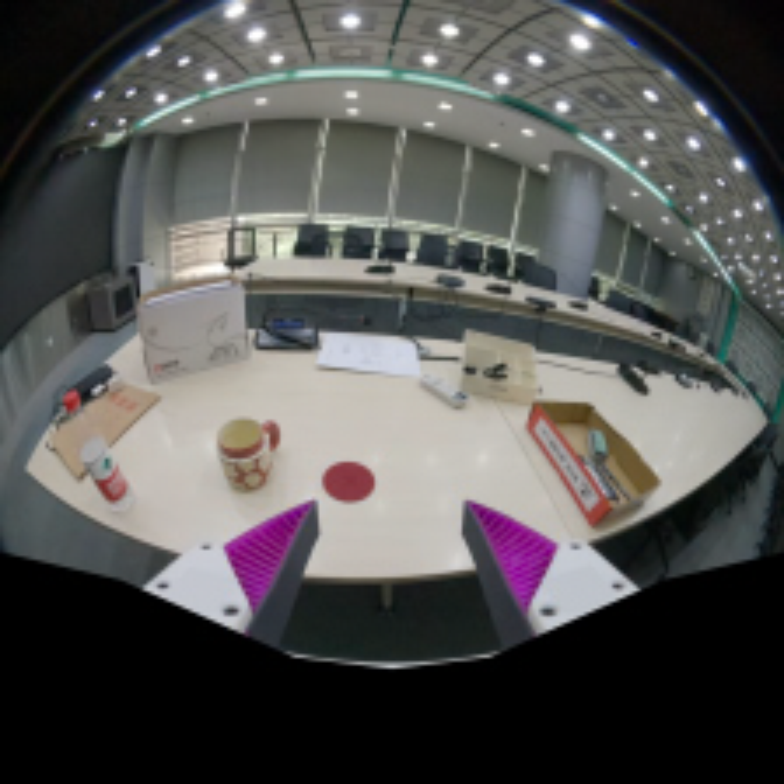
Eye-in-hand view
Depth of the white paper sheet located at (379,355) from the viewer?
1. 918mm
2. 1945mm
1.
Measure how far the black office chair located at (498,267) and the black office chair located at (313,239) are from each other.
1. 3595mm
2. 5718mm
1.
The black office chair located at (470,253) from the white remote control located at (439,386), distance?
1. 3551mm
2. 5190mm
2.
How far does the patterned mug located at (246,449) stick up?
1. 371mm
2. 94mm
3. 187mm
2.
